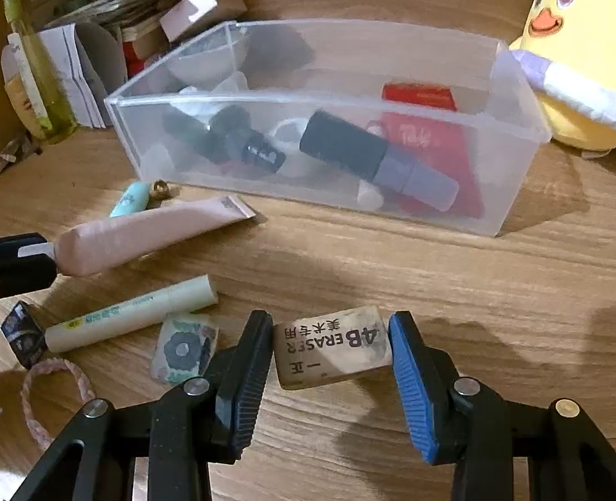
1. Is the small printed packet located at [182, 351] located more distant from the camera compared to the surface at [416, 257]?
no
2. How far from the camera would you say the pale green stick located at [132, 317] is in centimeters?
15.5 cm
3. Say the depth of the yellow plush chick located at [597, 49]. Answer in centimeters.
14.0 cm
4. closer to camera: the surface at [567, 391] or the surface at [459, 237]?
the surface at [567, 391]
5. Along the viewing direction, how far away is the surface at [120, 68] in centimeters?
30.2 cm
